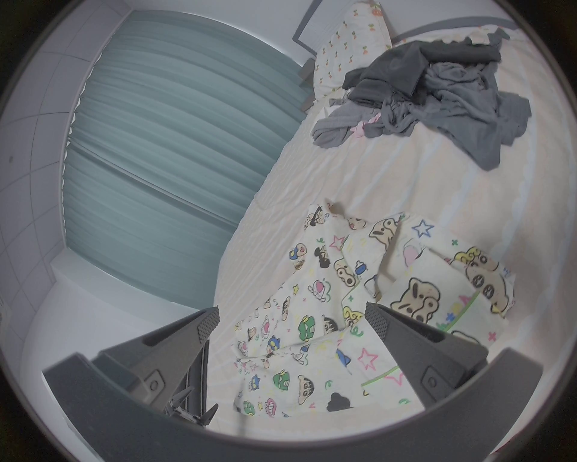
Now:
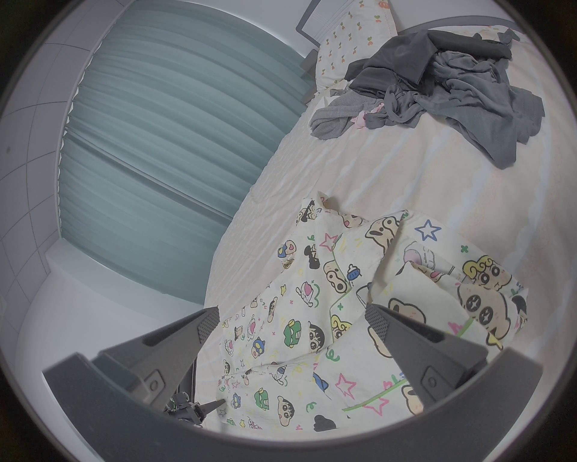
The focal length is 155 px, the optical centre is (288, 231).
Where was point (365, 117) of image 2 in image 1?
[364, 127]
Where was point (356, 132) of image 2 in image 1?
[356, 141]
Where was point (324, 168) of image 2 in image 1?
[328, 175]
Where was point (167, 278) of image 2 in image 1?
[173, 286]
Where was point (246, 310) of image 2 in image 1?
[259, 311]
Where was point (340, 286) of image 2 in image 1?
[349, 280]
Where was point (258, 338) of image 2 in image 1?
[273, 337]
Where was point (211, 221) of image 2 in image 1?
[216, 227]
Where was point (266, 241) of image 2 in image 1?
[275, 245]
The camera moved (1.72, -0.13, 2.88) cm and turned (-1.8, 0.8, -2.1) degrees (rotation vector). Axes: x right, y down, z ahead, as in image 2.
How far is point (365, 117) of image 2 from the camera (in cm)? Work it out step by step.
Same point in image 1: (364, 127)
Lens distortion: too large to triangulate
Estimated depth ≈ 27.4 cm
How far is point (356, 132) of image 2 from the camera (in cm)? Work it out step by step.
Same point in image 1: (356, 141)
Lens distortion: too large to triangulate
Estimated depth ≈ 32.6 cm
